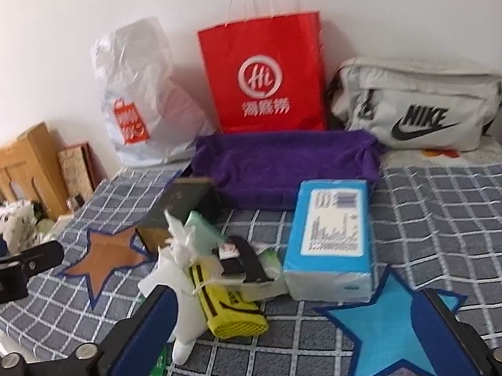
<question>checking depth order, the purple fabric tray or the blue star near (379, 327) nearer the camera? Use a full sentence.</question>
<answer>Between the purple fabric tray and the blue star near (379, 327), the one that comes first in depth is the blue star.</answer>
<question>Is the blue tissue pack more than 40 millimeters in width?</question>
<answer>yes</answer>
<question>Give the 3D distance separating the purple fabric tray near (256, 171) and the blue star near (379, 327). Use a full sentence.</question>
<answer>The purple fabric tray near (256, 171) and the blue star near (379, 327) sit about 368 millimeters from each other.</answer>
